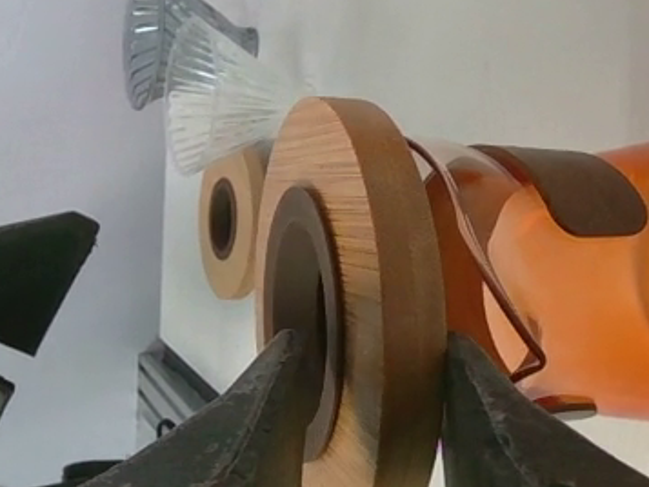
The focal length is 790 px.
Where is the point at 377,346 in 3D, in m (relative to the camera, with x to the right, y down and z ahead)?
(0.009, 0.018, 0.137)

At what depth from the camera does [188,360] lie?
75.6 centimetres

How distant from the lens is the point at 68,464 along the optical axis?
900 millimetres

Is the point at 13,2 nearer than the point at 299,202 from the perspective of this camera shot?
No

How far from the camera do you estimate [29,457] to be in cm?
88.1

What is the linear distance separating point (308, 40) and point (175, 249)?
1.123 feet

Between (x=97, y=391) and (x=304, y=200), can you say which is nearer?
(x=304, y=200)

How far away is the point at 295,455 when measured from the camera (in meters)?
0.117

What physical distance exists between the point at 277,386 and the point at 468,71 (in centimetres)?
27.8

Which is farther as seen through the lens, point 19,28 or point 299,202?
point 19,28

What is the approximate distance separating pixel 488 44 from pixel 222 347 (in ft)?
1.316

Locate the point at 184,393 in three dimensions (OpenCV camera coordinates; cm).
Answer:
(-13.6, 14.8, 78.1)

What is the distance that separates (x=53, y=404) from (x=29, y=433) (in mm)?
39

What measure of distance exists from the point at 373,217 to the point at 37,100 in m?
0.767

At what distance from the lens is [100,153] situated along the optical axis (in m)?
0.865

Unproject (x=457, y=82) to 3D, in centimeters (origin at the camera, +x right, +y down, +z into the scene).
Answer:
(6.3, -7.6, 36.7)

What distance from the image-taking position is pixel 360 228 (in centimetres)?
14.3

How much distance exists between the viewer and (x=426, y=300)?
13.7cm

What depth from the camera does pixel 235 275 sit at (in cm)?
56.5

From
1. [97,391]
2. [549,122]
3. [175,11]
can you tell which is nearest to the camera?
[549,122]

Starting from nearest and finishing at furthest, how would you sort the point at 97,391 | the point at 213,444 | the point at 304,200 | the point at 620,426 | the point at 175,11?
the point at 213,444, the point at 304,200, the point at 620,426, the point at 175,11, the point at 97,391

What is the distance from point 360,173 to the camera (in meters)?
0.144

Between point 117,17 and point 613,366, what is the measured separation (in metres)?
0.776
